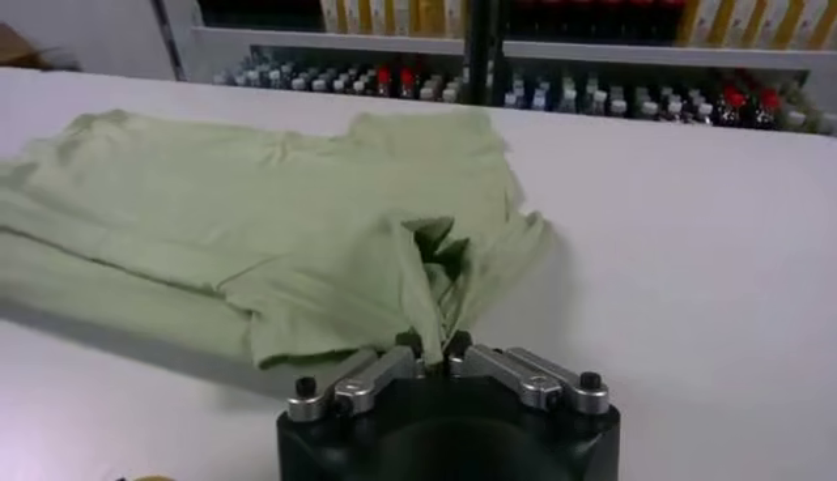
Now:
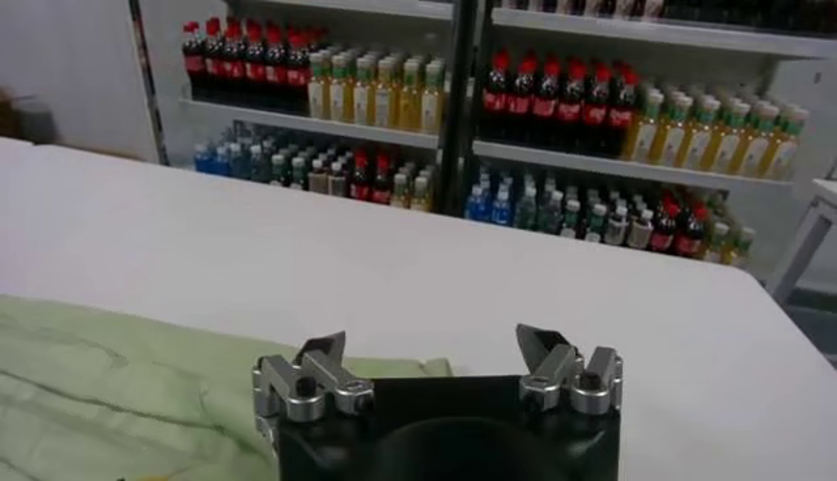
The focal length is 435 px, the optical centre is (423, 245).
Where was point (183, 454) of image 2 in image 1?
[187, 346]
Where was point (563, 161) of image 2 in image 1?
[606, 54]
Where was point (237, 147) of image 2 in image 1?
[256, 74]
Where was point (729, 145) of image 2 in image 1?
[812, 13]
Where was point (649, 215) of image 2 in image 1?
[707, 109]
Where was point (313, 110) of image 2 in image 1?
[328, 23]
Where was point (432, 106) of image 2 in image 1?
[455, 5]
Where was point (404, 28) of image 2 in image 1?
out of view
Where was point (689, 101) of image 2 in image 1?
out of view
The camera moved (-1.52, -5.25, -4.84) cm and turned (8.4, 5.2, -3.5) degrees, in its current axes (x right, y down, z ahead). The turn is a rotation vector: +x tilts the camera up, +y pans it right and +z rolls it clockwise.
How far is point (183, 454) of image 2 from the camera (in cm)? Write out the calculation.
In image 1: (187, 346)
Lens distortion: small
Corrected for the turn = (187, 346) rotated by (-8.4, -5.2, 3.5) degrees = (112, 407)
Shift in x = 112 − 183 = -71 px
Pixels from centre = 112 − 423 = -311 px
Depth = (focal length × move right − pixels from centre × move ahead) / shift = (435 × (-1.52) − (-311) × (-4.84)) / (-71) = (-661.2 − 1505.24) / (-71) = -2166.44 / (-71) = 30.5 cm
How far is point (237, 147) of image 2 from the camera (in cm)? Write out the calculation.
In image 1: (256, 74)
Lens distortion: small
Corrected for the turn = (256, 74) rotated by (-8.4, -5.2, 3.5) degrees = (227, 128)
Shift in y = 128 − 147 = -19 px
Pixels from centre = 128 − 245 = -117 px
Depth = (focal length × move down − pixels from centre × move ahead) / shift = (435 × (-5.25) − (-117) × (-4.84)) / (-19) = (-2283.75 − 566.28) / (-19) = -2850.03 / (-19) = 150.0 cm
